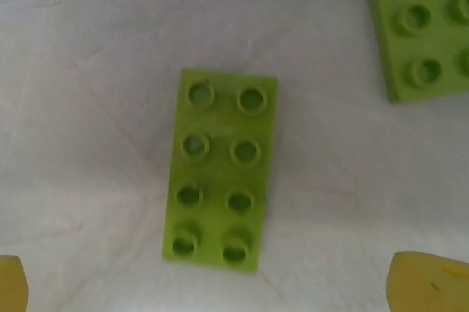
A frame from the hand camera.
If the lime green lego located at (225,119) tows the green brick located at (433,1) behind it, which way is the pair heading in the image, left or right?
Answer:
left
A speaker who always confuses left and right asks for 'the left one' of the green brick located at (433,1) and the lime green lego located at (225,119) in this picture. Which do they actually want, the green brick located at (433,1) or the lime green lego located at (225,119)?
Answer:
the green brick
